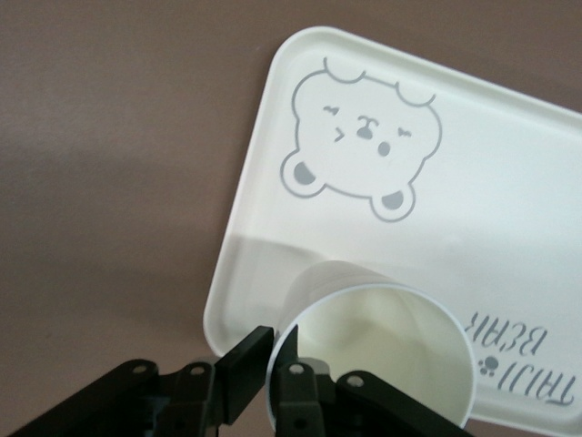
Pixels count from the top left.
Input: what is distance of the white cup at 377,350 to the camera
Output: Approximately 20.6 centimetres.
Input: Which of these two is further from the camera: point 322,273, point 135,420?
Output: Looks like point 322,273.
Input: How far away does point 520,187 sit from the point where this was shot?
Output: Approximately 24.5 centimetres.
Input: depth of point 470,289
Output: The camera is 24.9 centimetres from point 470,289.
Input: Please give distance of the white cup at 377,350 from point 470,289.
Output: roughly 9.2 centimetres
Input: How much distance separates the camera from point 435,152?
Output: Estimated at 23.7 centimetres.
